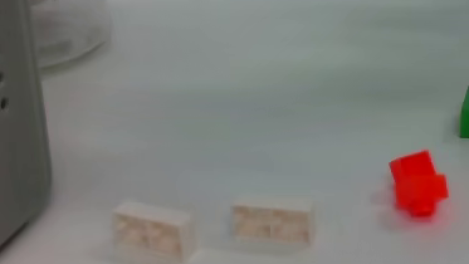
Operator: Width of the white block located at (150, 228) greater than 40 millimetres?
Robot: no
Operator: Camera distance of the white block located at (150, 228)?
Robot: 29.0 centimetres
